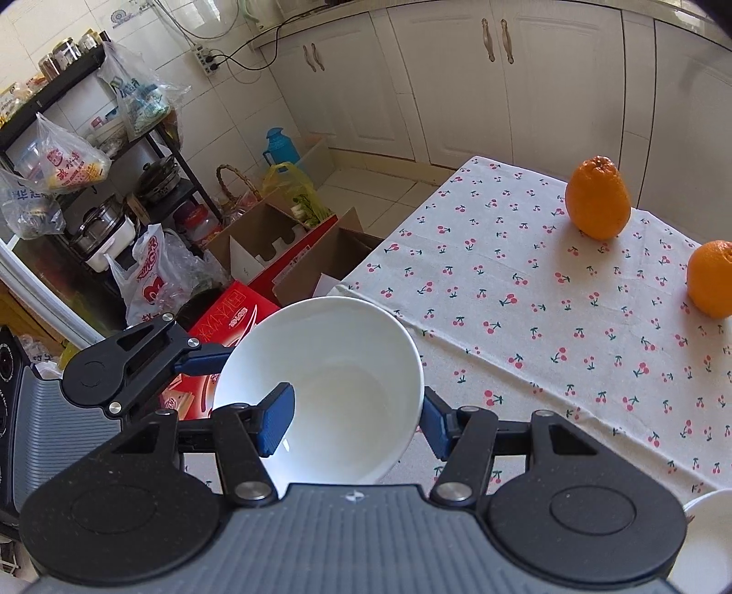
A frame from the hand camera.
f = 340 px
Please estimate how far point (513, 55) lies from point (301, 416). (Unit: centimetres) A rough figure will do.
about 106 cm
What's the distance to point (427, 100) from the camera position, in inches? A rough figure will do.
about 41 in
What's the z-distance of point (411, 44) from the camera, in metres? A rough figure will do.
about 0.87 m
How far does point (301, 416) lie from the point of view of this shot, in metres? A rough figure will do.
about 0.17 m
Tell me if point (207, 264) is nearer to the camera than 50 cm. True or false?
false
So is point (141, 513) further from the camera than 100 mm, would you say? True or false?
false
